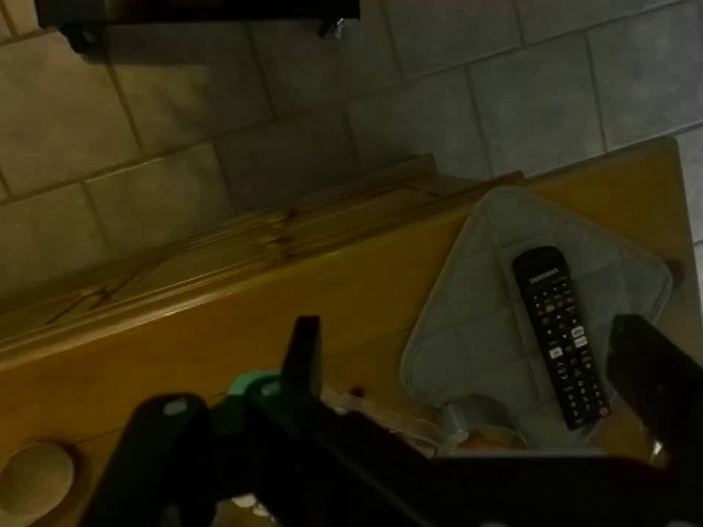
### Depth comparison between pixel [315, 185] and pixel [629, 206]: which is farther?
pixel [315, 185]

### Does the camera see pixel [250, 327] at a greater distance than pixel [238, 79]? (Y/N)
N.

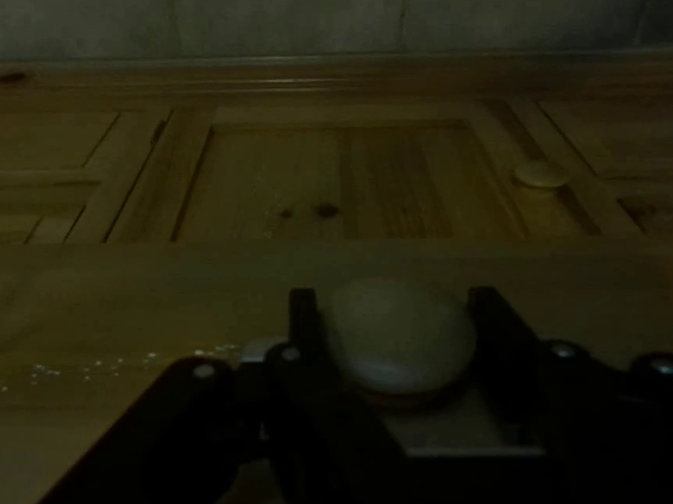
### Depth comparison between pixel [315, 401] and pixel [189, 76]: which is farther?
pixel [189, 76]

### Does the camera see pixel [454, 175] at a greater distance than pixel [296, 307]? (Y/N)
Y.

